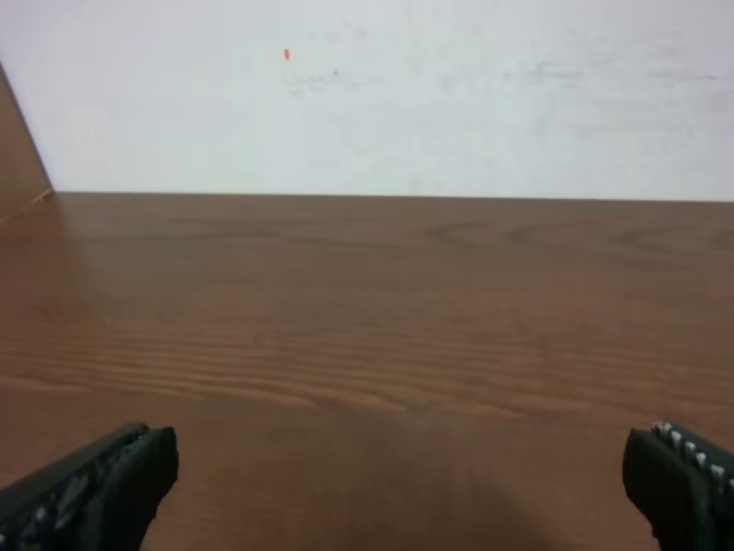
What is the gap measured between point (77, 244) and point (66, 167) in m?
0.182

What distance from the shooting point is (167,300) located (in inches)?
17.89

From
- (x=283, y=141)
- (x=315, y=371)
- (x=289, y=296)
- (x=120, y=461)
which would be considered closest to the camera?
(x=120, y=461)

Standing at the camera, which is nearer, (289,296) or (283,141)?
(289,296)

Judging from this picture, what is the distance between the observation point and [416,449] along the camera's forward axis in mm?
294

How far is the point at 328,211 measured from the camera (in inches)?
23.55

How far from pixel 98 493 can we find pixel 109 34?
651mm

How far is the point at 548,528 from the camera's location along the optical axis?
0.801 feet

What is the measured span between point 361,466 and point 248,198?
440mm

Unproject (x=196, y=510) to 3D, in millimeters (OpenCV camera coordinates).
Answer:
(-91, 126, 272)

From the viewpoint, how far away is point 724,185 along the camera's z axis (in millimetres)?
550

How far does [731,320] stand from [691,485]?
1.263 feet

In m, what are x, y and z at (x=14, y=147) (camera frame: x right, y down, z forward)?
(-0.438, -0.159, 0.649)

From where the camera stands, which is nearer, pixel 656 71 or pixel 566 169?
pixel 656 71

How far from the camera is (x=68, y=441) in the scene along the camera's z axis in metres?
0.321

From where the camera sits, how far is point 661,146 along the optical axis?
0.541 m

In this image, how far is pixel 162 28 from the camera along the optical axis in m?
0.574

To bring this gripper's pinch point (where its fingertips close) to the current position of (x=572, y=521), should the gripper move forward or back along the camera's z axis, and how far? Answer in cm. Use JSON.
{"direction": "forward", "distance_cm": 15.1}

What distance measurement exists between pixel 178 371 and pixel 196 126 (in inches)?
14.39

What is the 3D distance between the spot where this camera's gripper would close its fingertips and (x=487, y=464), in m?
0.209

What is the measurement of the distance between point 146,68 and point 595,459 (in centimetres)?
61.5

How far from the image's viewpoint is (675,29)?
48.3 cm

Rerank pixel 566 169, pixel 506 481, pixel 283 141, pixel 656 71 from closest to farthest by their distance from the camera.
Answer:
pixel 506 481, pixel 656 71, pixel 566 169, pixel 283 141

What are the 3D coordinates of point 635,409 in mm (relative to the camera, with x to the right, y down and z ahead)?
(172, 86, 304)

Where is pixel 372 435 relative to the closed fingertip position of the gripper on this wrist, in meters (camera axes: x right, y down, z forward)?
(-0.003, 0.064, 0.211)

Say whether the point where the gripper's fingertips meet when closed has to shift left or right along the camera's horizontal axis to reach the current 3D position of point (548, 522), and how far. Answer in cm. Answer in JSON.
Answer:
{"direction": "right", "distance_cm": 8.7}

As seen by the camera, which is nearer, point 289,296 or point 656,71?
point 289,296
